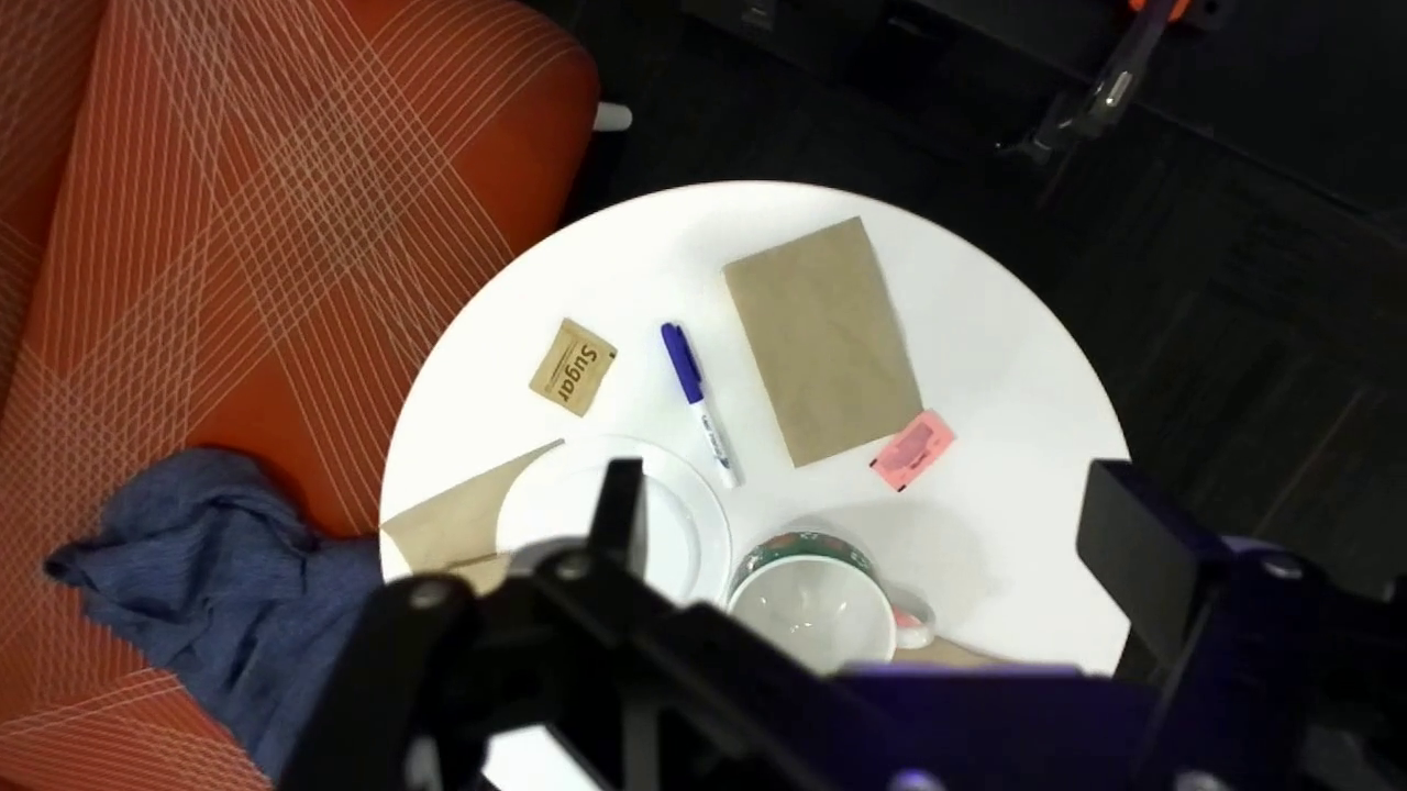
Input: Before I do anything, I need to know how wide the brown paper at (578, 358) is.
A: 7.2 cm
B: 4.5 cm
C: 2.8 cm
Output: B
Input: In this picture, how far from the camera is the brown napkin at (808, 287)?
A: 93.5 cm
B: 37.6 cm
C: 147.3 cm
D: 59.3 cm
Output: D
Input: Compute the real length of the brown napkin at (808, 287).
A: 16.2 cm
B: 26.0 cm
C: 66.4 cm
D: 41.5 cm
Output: A
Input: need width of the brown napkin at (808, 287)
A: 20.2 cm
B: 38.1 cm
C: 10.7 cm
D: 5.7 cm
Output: C
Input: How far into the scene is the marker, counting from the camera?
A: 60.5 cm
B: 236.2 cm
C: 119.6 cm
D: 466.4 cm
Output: A
